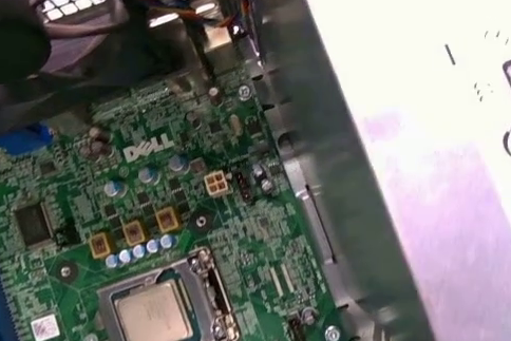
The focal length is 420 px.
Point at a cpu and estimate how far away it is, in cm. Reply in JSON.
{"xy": [156, 317], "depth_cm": 20.7}
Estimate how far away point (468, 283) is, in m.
0.072
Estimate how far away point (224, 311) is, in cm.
21.1
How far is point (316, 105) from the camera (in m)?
0.107
